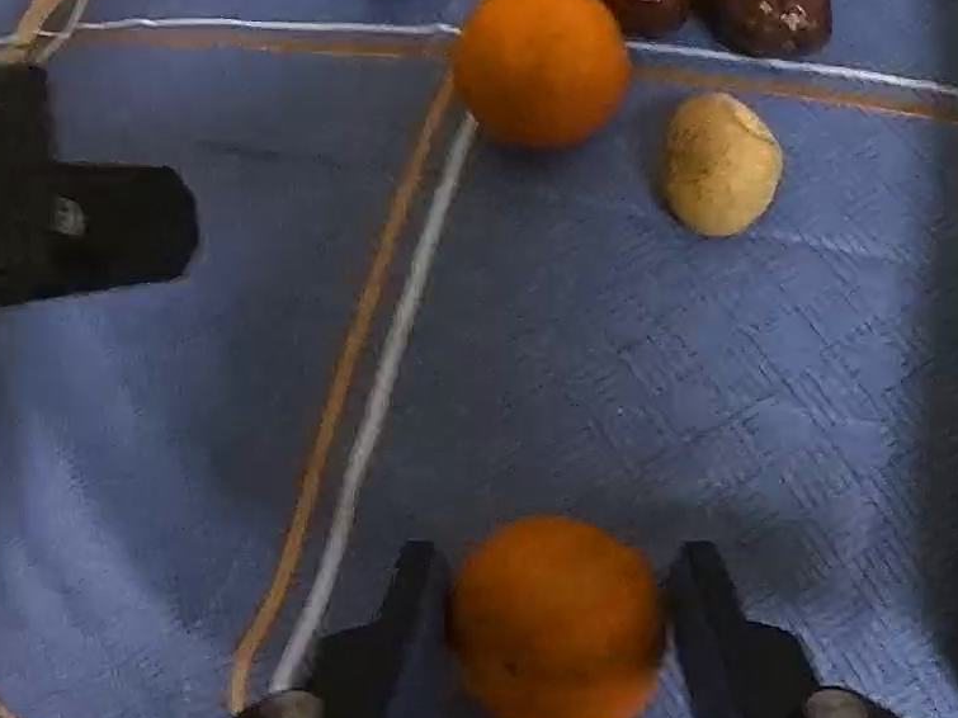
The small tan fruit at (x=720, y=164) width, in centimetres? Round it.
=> 2 centimetres
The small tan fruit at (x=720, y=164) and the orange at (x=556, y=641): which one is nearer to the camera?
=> The orange
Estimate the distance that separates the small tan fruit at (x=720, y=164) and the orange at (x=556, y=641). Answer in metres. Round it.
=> 0.09 metres
